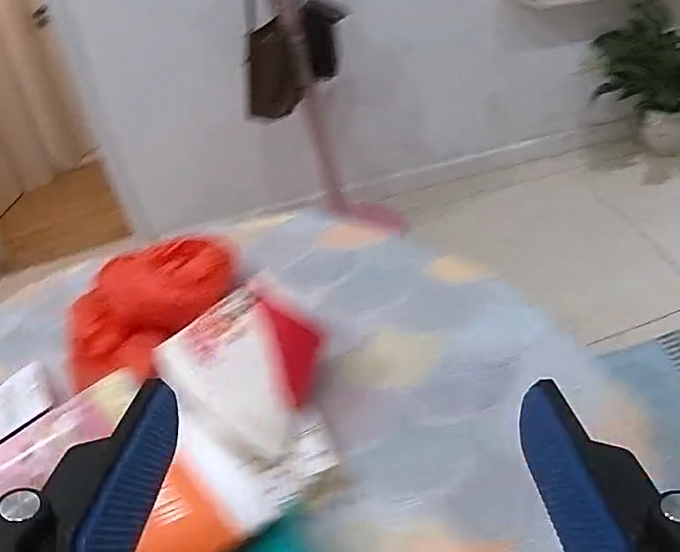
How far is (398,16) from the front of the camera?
1.64m

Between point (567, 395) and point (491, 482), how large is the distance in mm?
61

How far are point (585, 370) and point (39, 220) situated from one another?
9.339 ft

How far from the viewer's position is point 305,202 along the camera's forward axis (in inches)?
77.21

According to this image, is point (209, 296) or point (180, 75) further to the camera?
point (180, 75)

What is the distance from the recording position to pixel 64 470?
0.08 metres

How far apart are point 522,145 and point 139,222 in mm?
1374

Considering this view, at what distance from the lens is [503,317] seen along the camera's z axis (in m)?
0.32

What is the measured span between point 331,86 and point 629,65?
1.00 meters

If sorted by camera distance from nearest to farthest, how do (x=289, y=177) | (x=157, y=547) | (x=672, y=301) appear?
(x=157, y=547)
(x=672, y=301)
(x=289, y=177)

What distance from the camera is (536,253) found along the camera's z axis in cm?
154.1

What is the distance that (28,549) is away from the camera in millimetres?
67

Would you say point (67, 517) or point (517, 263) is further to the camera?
point (517, 263)

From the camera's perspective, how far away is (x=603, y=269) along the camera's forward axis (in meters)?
1.42

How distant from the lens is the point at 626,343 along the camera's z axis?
1.21 meters

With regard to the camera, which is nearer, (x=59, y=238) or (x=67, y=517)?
(x=67, y=517)

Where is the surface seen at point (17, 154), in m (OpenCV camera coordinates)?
(-1.880, -0.686, 2.927)

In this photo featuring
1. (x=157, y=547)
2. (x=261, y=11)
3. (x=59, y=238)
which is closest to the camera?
(x=157, y=547)

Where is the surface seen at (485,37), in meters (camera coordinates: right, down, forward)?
(0.468, -0.770, 1.710)

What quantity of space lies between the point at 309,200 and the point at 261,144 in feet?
0.85

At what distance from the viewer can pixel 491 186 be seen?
187.5 cm

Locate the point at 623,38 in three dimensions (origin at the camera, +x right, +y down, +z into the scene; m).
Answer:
(0.962, -0.798, 1.672)

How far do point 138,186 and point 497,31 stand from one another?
4.258 feet
